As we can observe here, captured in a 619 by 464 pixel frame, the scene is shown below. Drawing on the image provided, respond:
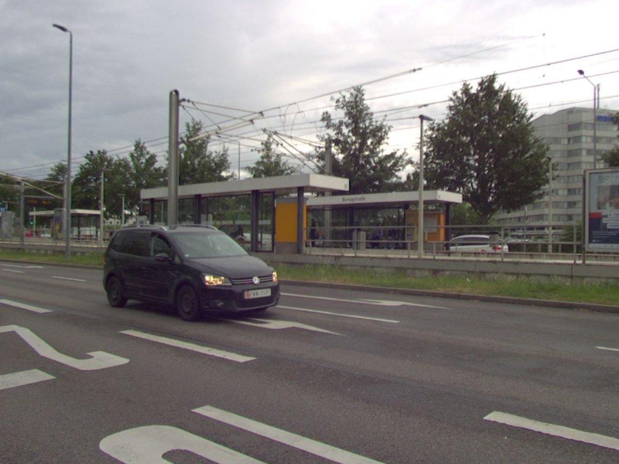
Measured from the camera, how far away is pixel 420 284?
13.0m

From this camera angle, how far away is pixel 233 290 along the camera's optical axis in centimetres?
982

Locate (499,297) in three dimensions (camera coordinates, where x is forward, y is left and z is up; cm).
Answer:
(1115, -395, -133)

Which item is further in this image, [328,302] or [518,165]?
[518,165]

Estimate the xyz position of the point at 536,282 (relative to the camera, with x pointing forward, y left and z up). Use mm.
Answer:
(12837, -5435, -1165)

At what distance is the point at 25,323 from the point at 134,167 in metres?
60.5

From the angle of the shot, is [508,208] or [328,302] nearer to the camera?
[328,302]

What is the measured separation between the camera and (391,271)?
15717 mm

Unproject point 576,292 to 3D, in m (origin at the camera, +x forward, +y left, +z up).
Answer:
(10.77, -5.38, -1.19)

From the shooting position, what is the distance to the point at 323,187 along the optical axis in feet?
61.1

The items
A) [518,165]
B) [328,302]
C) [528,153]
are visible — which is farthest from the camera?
[518,165]

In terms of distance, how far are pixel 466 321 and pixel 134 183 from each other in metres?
69.6

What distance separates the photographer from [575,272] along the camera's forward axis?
490 inches

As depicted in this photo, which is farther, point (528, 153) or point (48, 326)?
point (528, 153)

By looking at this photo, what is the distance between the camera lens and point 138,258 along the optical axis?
10250 mm

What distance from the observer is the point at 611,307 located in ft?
31.8

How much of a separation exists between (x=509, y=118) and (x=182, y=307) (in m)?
32.3

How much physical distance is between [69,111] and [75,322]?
821 inches

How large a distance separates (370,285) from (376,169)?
33.5 meters

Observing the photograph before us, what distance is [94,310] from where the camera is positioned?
1079 centimetres

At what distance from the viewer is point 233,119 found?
25.4 metres

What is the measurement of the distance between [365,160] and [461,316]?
3742 cm

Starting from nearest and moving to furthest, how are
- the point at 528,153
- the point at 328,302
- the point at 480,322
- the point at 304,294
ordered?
1. the point at 480,322
2. the point at 328,302
3. the point at 304,294
4. the point at 528,153
